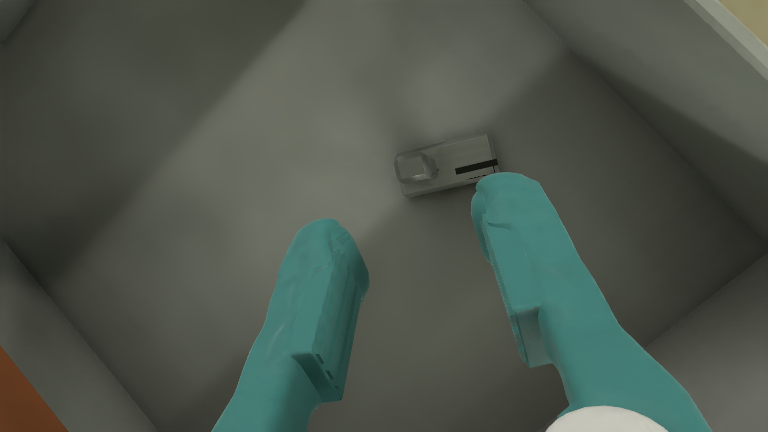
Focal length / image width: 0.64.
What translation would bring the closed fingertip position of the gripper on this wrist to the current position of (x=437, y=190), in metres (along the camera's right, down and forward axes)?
(0.010, -0.014, 0.048)

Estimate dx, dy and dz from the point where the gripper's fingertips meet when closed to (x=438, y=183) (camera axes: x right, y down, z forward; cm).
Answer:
(1.0, -1.6, 4.7)

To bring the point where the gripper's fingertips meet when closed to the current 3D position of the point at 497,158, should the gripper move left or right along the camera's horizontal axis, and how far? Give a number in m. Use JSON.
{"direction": "right", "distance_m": 0.030}

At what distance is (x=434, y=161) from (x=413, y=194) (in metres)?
0.014

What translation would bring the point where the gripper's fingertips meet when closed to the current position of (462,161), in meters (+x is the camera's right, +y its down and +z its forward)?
(0.018, -0.024, 0.045)

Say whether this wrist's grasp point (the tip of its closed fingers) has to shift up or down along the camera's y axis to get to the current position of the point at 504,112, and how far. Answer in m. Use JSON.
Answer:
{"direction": "up", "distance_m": 0.040}

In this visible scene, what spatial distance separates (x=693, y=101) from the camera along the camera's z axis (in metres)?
0.121

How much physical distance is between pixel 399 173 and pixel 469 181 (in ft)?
0.110

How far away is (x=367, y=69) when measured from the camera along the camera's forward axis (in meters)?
0.175

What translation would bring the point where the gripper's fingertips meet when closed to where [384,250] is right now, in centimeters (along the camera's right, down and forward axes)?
(-0.8, 0.7, 5.5)

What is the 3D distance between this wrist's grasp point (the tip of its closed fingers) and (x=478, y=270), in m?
0.056

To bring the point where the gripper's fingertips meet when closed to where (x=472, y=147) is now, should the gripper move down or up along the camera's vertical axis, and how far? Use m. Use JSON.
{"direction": "up", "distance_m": 0.028}

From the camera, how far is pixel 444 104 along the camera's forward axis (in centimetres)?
17.0

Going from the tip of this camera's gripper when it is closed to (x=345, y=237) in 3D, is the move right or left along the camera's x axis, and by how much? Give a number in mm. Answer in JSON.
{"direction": "left", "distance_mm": 17}

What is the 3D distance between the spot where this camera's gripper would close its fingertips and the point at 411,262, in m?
0.054

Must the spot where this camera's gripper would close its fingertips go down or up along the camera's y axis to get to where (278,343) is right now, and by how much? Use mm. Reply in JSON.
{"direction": "down", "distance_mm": 19}

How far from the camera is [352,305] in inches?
4.52

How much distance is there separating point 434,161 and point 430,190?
1.1 cm

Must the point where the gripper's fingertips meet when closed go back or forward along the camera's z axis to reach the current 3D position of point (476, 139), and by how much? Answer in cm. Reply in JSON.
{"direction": "forward", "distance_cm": 4.3}

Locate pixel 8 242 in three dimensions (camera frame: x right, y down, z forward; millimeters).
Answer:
(-159, 11, 210)
